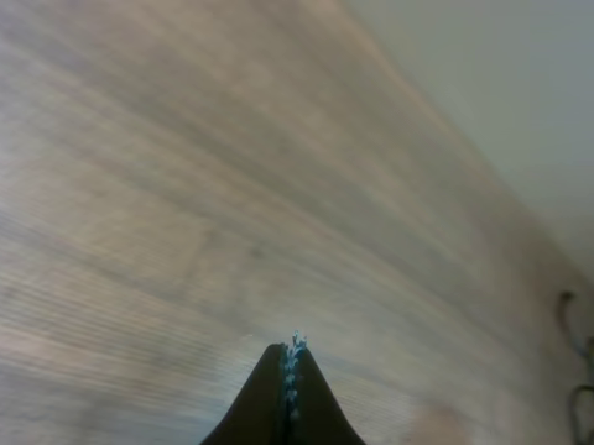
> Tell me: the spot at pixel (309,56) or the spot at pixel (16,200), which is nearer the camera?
the spot at pixel (16,200)
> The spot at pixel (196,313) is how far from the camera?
about 22.7 centimeters
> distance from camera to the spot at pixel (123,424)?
about 19.0 centimeters
